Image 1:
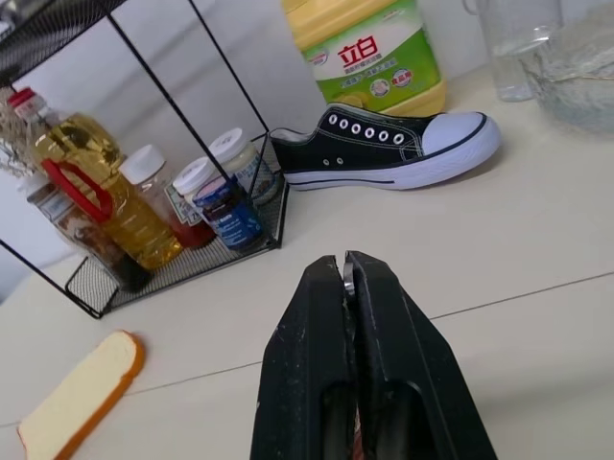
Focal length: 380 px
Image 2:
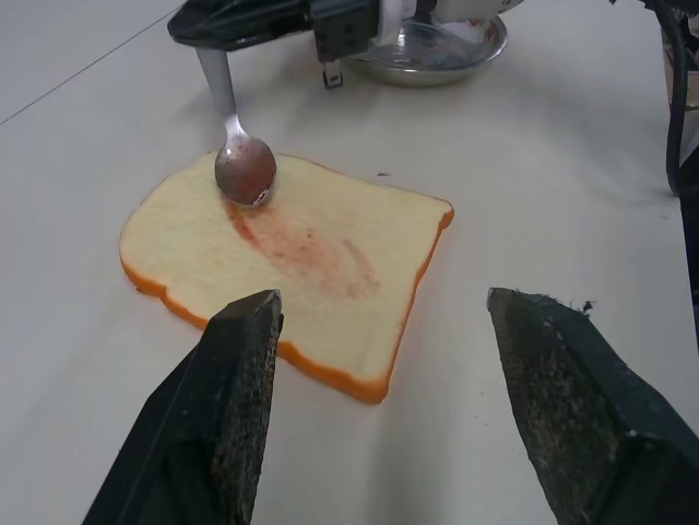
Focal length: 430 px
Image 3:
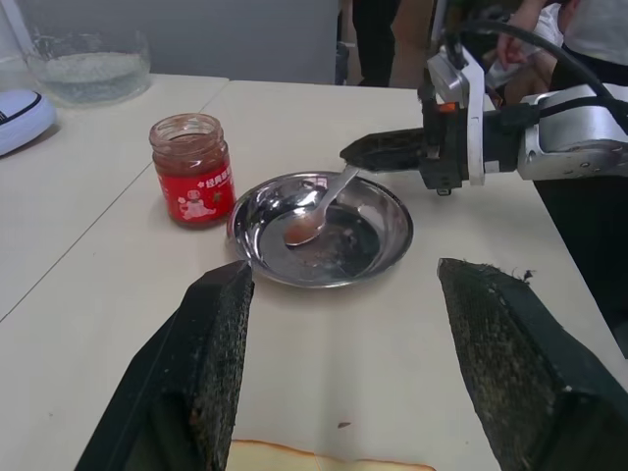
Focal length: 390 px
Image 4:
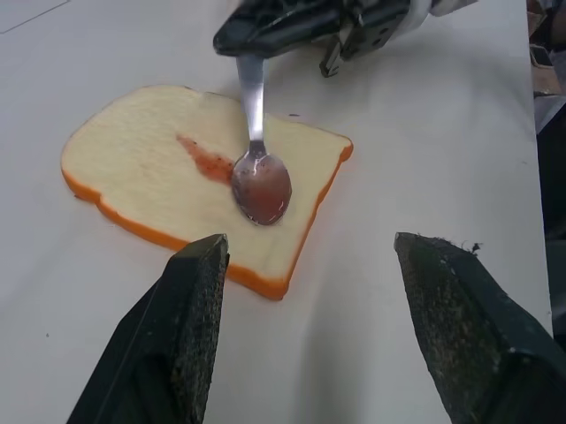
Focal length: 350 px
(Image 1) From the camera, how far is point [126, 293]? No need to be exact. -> approximately 534 mm
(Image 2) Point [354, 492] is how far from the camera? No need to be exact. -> approximately 144 mm
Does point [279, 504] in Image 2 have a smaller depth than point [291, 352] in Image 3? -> yep
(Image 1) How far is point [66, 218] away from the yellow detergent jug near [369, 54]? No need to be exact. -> approximately 420 mm
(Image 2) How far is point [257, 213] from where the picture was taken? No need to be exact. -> approximately 207 mm
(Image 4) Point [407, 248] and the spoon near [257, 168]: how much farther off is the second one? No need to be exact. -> approximately 70 mm
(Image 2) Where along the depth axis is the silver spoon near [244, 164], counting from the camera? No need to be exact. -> approximately 195 mm
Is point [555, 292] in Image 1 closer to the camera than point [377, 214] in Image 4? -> nope
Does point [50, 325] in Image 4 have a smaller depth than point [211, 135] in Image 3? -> yep
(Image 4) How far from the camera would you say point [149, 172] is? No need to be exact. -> approximately 177 mm
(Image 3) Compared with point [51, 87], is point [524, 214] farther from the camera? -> nope
